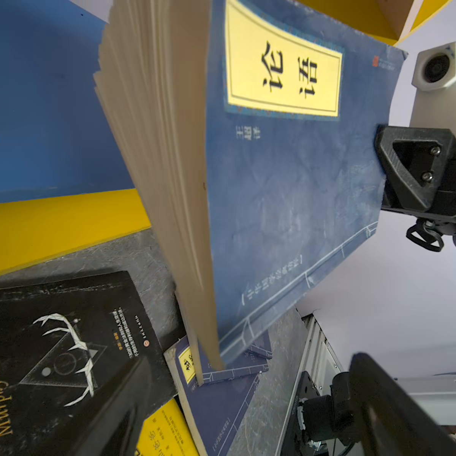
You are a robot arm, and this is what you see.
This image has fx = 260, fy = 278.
The correct sideways move for the gripper to avoid the navy book at 216,404 is to the right.
With respect to the yellow label at 185,357, the fingertips show up on the right side of the frame.
